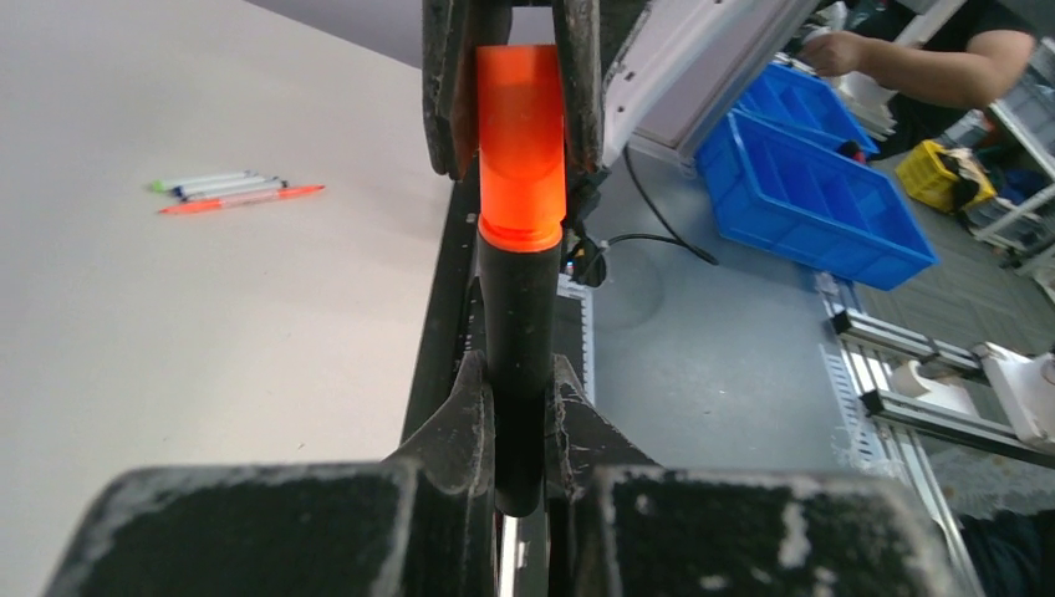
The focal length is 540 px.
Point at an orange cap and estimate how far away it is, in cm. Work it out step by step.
Pixel: (518, 69)
Edges: (520, 47), (523, 252)
Apparent span = √((523 − 520)² + (252 − 47)²) = 205 px
Physical span ≈ 3.3 cm
Depth = focal length × physical span ÷ apparent span = 540 × 3.3 ÷ 205 = 8.7 cm
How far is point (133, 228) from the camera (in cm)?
42.6
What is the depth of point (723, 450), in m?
0.536
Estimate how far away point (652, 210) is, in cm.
72.3
